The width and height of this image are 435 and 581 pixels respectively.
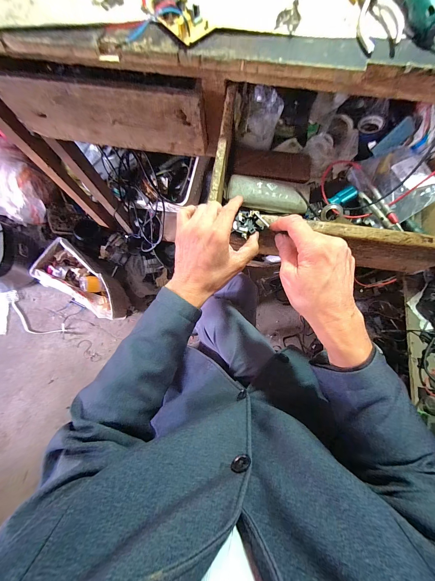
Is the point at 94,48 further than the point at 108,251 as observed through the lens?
No

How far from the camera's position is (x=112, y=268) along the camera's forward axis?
1.025 metres

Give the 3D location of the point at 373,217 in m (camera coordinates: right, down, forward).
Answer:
(0.280, -0.132, 0.421)

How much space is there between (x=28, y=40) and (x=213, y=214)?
36.9cm

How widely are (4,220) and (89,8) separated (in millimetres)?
1059

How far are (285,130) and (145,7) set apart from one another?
278 mm

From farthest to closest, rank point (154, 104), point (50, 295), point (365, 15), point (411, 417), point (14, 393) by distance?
point (50, 295), point (14, 393), point (154, 104), point (365, 15), point (411, 417)

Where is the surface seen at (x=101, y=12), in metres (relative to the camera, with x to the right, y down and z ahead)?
(-0.163, -0.391, 0.330)

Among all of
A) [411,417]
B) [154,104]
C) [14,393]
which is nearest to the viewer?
[411,417]

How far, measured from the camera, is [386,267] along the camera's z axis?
44.1 centimetres

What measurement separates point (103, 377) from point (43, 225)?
42.79 inches

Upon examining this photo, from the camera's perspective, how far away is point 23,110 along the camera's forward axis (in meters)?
0.476

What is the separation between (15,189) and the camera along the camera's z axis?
3.098 feet

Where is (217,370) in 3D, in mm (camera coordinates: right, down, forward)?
(0, 156, 457)

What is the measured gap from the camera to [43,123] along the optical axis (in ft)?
1.632

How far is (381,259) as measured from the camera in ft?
1.329

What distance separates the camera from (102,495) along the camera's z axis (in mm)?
206

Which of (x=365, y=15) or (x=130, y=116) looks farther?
(x=130, y=116)

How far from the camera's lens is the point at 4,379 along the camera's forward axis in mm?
1003

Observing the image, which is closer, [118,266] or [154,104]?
[154,104]

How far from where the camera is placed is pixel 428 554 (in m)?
0.165

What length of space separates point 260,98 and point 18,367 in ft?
4.269

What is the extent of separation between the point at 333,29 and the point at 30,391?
4.527 feet
